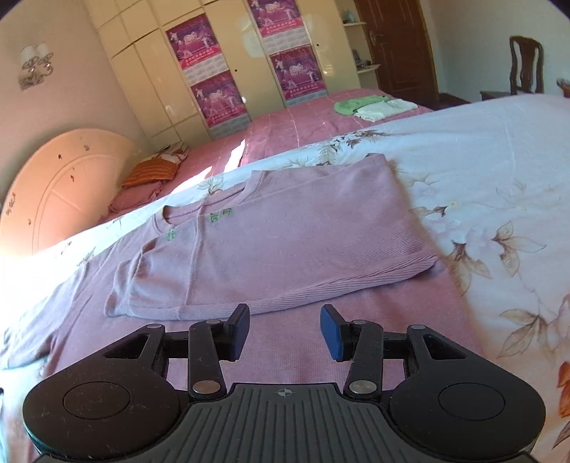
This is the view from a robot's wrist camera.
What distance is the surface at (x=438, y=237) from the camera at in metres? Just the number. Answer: 0.20
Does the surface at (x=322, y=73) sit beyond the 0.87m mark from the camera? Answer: yes
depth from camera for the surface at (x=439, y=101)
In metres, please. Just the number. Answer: 2.39
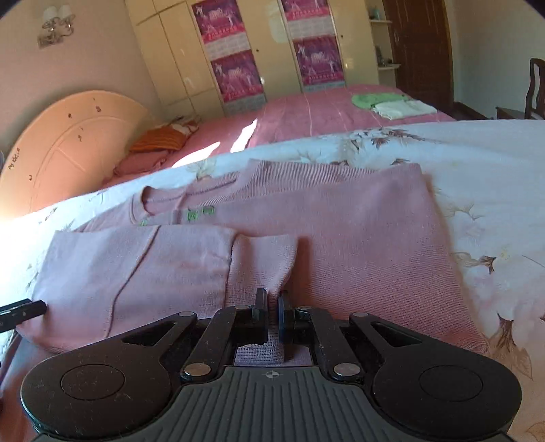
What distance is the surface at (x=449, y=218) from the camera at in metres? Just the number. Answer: 0.17
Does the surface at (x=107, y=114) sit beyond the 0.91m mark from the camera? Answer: yes
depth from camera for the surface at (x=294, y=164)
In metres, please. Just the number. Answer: 0.27
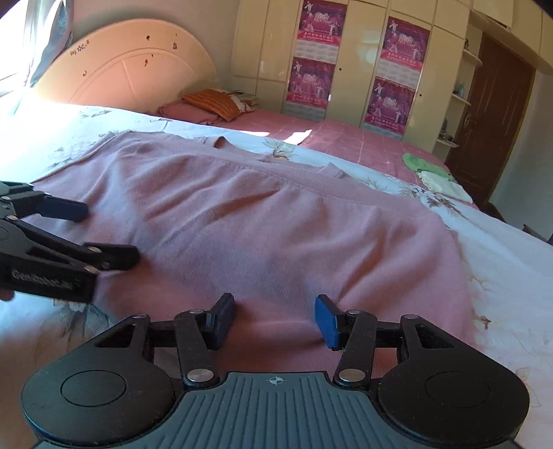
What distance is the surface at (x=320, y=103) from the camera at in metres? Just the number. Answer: 2.07
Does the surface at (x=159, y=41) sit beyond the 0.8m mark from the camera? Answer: yes
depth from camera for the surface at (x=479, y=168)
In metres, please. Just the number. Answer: 2.21
